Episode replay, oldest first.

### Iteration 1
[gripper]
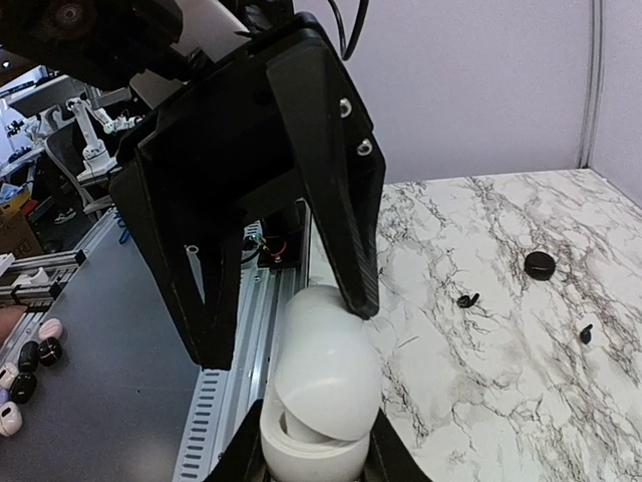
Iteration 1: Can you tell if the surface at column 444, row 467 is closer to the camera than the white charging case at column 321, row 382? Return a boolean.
false


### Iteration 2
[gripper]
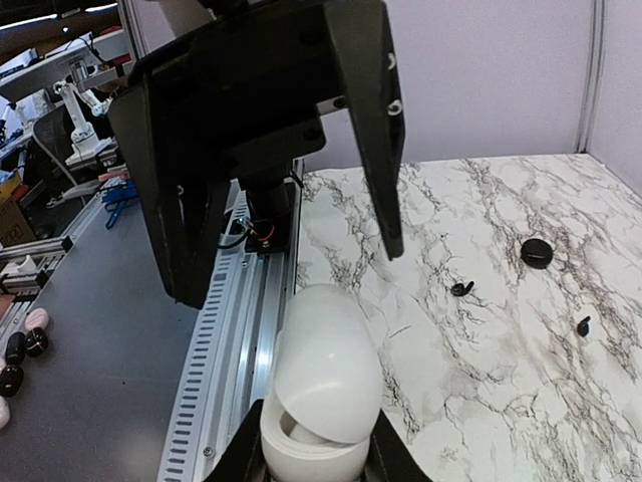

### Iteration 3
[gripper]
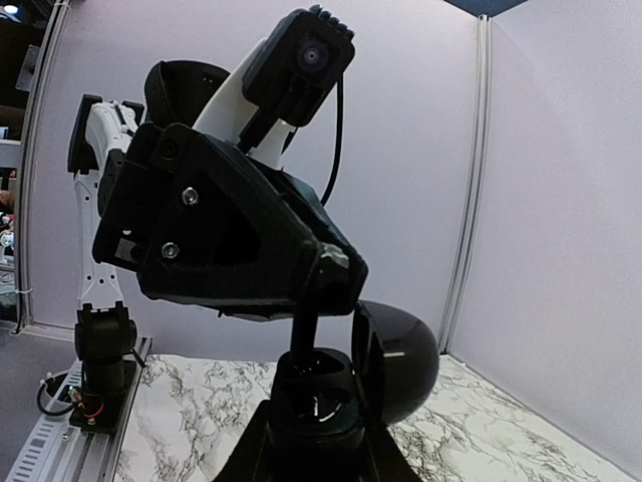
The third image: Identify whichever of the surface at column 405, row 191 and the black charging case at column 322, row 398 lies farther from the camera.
The surface at column 405, row 191.

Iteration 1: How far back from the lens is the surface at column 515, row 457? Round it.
24 cm from the camera.


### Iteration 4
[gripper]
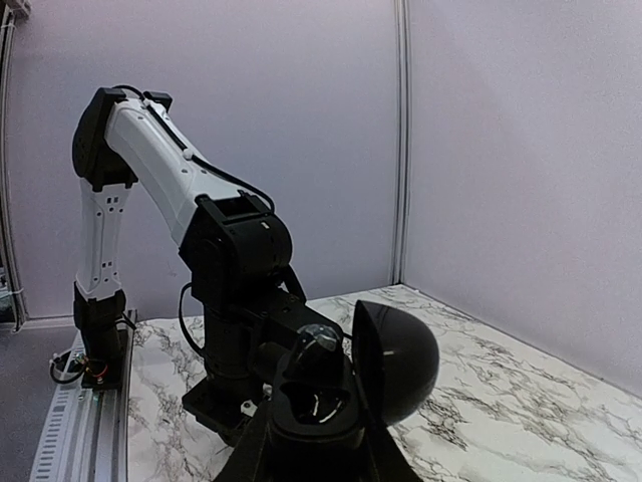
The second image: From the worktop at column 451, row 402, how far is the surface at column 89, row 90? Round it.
Roughly 133 cm.

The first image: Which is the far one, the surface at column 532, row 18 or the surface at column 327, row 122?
The surface at column 532, row 18 is further away.


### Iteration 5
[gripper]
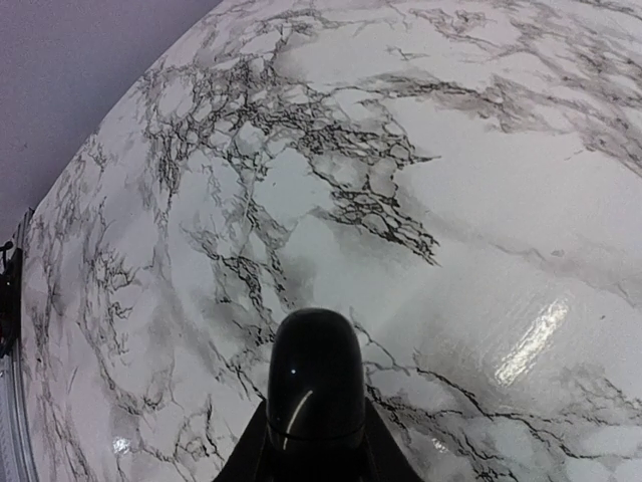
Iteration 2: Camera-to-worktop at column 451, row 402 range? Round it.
The worktop at column 451, row 402 sits about 29 cm away.

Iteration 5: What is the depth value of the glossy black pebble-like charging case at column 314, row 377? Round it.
7 cm, roughly.

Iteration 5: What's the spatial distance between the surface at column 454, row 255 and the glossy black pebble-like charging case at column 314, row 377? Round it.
Around 10 cm.

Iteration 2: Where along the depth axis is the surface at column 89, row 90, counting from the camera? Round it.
Looks like 97 cm.

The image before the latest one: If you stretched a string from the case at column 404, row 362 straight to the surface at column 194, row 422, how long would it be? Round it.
43 cm

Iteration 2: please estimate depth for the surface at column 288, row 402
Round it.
6 cm.

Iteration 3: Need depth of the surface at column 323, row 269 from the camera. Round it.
8 cm from the camera.

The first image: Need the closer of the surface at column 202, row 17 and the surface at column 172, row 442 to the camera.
That would be the surface at column 202, row 17.

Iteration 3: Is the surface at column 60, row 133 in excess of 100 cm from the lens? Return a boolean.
false

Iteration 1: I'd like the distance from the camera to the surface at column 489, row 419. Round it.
Somewhere near 28 cm.

